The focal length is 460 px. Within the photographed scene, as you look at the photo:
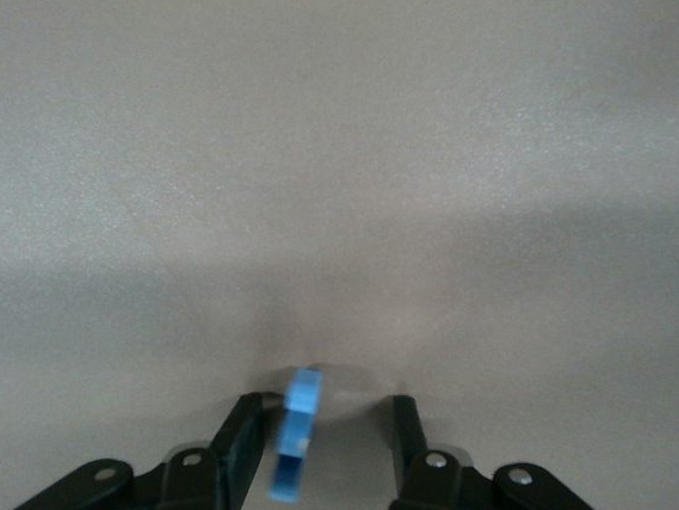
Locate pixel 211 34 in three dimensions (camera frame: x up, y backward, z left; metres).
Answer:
(0.070, -0.148, 0.040)

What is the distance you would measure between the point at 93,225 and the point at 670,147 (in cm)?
18.8

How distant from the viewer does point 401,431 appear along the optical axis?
0.133 metres

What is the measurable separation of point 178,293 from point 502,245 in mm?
107

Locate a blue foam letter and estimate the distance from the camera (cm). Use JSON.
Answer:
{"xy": [295, 436], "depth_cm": 14.2}

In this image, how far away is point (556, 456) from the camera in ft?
0.494

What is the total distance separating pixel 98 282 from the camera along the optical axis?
154mm

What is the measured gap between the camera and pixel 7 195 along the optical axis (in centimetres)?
15.4

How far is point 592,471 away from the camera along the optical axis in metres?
0.150

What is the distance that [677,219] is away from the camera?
0.475 ft

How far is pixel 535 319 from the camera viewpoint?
148mm

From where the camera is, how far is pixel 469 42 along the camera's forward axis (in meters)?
0.145

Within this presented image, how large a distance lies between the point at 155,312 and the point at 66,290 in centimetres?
3.1

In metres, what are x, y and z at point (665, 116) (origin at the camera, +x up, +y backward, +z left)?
(0.044, -0.143, -0.104)
